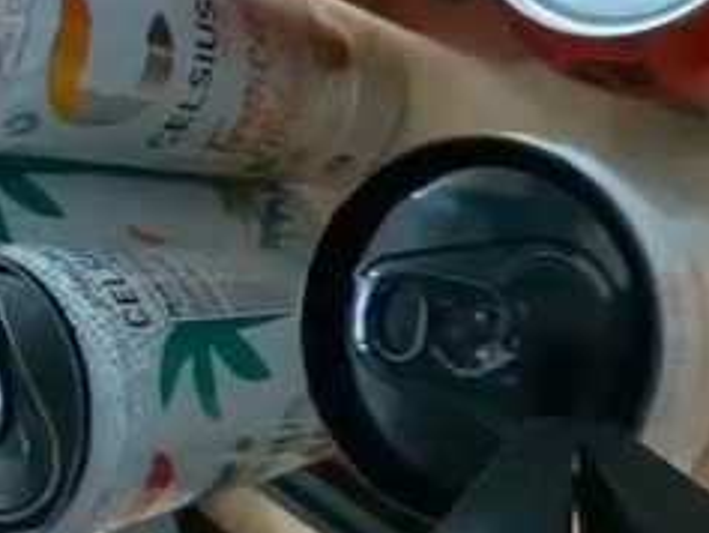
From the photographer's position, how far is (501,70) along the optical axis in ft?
0.961

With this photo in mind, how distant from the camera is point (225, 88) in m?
0.231

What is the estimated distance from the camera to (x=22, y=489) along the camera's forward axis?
0.572ft

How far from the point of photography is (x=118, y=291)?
0.179 metres

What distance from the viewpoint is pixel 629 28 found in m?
0.149

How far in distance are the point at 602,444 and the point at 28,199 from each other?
166mm

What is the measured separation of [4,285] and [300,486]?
0.205 m

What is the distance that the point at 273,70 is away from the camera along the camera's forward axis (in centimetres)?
24.5

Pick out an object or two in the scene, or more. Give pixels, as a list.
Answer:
- black-topped can [483,321]

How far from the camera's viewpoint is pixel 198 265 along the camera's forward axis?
20.8 cm

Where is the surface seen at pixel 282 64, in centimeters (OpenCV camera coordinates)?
(-1.7, -5.0, 24.9)

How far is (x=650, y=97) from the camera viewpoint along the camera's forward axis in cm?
16.8

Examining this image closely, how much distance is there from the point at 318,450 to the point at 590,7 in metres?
0.125

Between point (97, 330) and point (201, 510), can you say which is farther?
point (201, 510)

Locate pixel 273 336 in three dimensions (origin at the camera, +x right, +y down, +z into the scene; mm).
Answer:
(-16, 15, 205)

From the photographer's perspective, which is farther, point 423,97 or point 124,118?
point 423,97

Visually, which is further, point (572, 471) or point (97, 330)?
point (97, 330)
